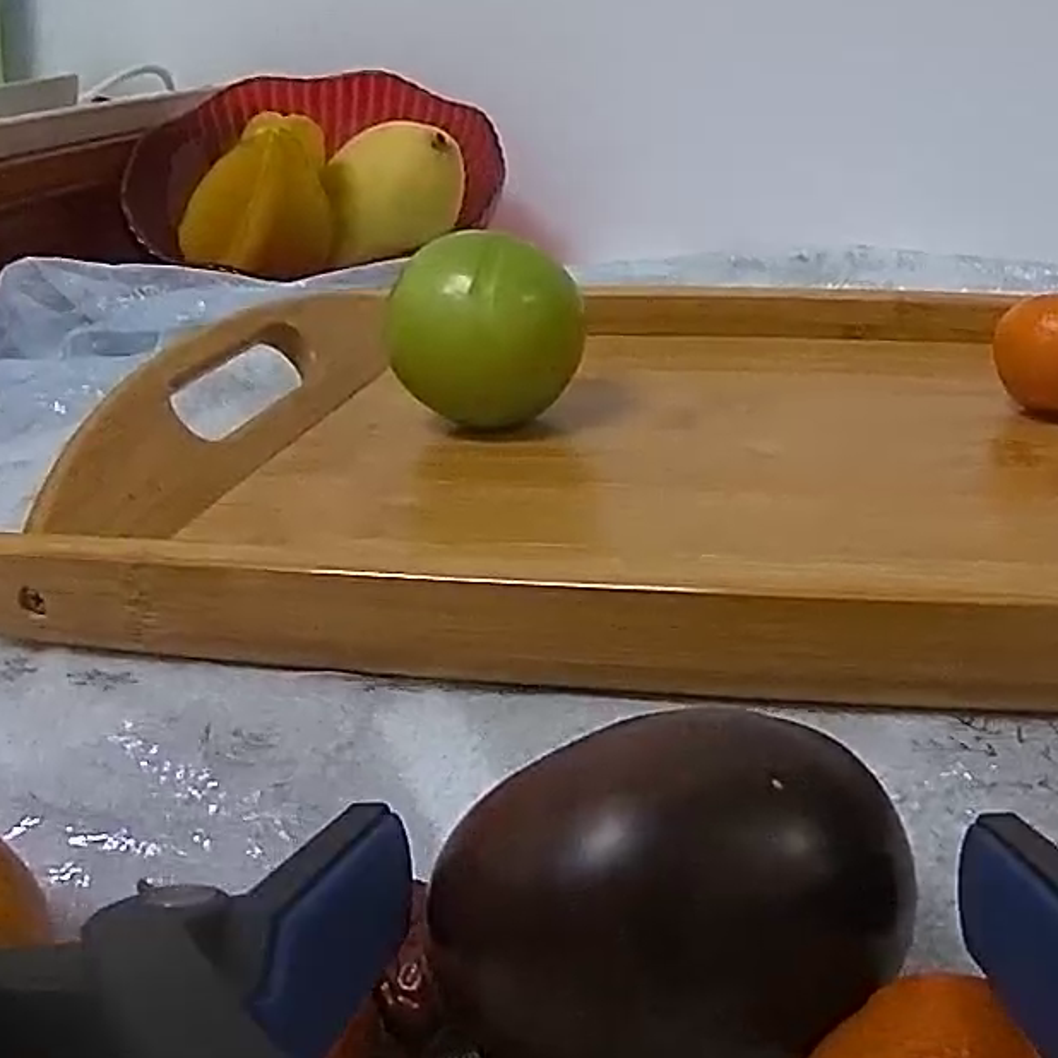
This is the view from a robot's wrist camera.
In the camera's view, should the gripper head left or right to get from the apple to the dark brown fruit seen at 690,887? Right.
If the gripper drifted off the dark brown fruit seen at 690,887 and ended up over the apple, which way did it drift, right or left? Left.
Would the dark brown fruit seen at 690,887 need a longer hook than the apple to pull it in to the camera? No.
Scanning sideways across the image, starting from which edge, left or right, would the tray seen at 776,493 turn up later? Left.
